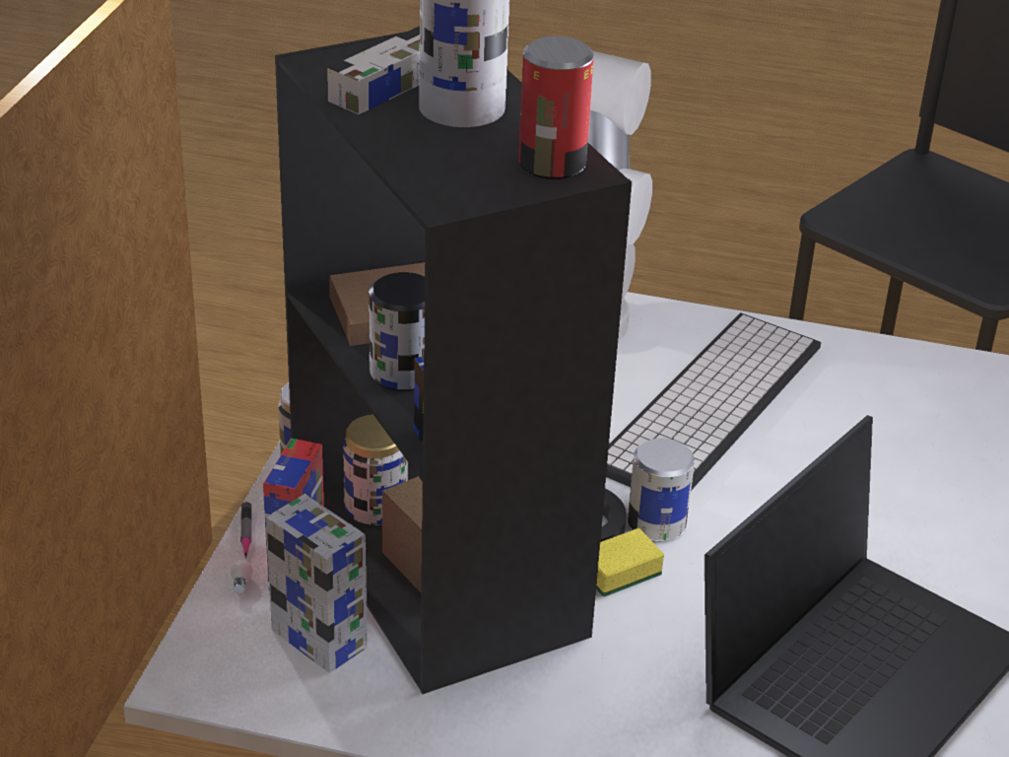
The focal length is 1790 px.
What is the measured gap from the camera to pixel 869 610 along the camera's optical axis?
2.111 m

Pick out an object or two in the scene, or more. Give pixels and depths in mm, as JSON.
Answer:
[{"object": "marker", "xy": [245, 526], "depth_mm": 2191}, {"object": "box", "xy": [376, 74], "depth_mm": 1811}]

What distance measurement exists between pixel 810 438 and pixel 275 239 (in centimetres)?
192.6

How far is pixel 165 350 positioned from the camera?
2817 mm

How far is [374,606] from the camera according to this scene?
2.095 metres

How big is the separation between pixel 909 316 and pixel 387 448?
2.018 meters

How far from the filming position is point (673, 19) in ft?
16.669

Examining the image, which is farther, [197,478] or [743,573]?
[197,478]

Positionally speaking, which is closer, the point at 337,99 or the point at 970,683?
the point at 337,99

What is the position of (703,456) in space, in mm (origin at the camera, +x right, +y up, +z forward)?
(258, -102, 2330)

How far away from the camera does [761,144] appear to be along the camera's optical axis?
4491 millimetres

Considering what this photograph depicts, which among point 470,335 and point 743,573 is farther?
point 743,573

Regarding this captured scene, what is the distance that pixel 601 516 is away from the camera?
77.47 inches

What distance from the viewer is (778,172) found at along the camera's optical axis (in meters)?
4.374

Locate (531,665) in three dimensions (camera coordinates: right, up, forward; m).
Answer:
(0.031, -0.326, 2.034)

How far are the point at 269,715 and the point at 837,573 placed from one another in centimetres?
68.8

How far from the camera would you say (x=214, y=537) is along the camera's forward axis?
3209 millimetres

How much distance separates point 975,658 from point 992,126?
5.243 feet
